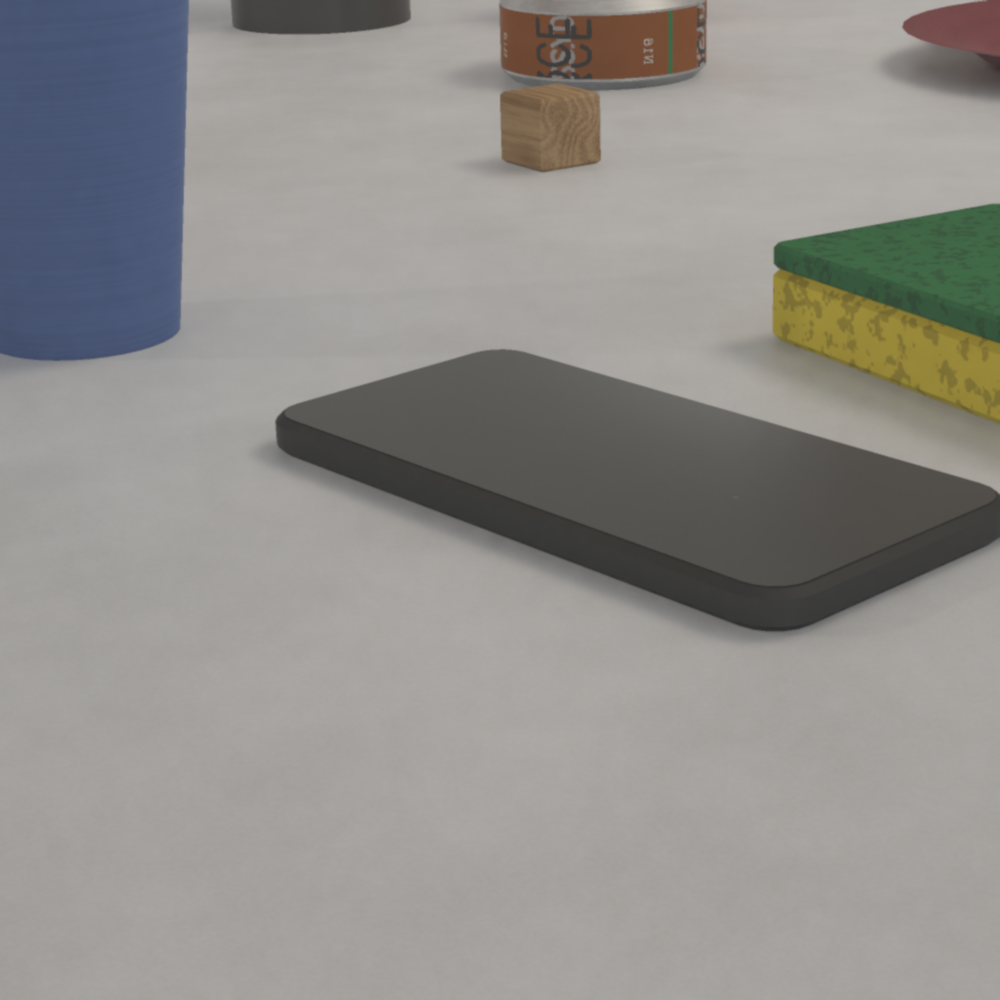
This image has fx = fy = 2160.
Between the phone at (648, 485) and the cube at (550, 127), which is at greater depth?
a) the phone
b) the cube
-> b)
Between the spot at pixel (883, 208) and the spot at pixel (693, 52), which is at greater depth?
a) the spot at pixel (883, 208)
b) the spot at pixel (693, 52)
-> b)
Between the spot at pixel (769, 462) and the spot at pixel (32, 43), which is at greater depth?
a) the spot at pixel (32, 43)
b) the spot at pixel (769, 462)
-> a)
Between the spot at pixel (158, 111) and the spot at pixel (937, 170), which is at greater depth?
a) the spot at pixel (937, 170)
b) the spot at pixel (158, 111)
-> a)
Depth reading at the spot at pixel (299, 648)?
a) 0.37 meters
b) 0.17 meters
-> a)
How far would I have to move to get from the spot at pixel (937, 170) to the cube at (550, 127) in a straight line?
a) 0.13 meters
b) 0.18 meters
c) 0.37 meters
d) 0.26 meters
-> a)
